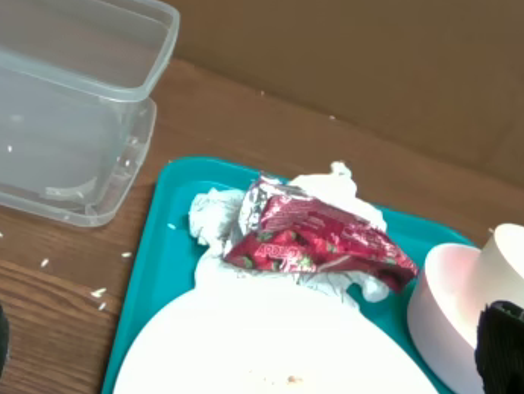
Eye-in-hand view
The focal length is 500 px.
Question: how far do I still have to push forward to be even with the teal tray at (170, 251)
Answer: 196 millimetres

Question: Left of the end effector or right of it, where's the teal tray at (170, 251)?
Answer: Left

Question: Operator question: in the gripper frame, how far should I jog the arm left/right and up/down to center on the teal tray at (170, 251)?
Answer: Left: 50 millimetres / down: 137 millimetres

